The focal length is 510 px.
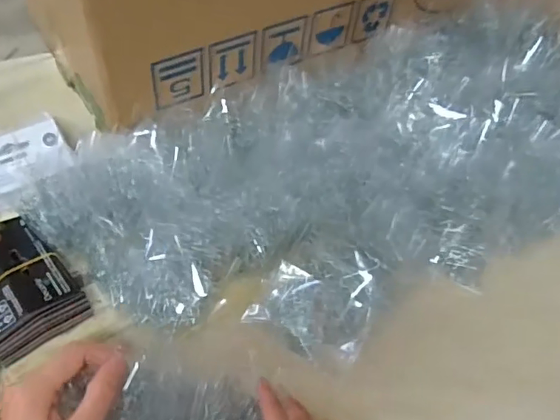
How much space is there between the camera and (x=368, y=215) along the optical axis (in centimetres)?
45.8

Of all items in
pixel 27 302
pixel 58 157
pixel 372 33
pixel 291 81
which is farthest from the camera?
pixel 372 33

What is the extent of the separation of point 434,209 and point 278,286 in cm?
16.1

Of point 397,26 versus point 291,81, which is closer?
point 291,81

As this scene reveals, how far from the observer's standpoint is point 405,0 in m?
0.614

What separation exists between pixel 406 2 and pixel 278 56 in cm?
17.6

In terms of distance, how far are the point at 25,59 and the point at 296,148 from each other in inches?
14.15

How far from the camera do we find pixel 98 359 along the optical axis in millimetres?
326

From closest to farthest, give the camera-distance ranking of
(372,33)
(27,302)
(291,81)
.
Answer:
(27,302) < (291,81) < (372,33)

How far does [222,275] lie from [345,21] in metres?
0.321

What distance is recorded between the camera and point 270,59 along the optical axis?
1.798 feet

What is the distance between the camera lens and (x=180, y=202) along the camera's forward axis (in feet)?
1.470

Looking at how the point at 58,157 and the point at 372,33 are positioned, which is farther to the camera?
the point at 372,33

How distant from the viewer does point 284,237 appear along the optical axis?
0.443m

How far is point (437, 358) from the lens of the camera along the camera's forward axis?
16.92 inches

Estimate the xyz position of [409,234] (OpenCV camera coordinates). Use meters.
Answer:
(0.113, 0.023, 0.459)

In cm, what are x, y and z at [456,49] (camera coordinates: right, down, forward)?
(19.4, -17.5, 60.2)

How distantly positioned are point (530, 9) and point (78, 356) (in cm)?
65.1

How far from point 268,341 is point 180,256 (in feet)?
0.327

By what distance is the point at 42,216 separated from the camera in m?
0.422

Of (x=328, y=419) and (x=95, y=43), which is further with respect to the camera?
(x=95, y=43)

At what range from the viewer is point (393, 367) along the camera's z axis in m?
0.416

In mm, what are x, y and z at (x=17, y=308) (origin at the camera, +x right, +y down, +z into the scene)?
(-198, 75, 371)
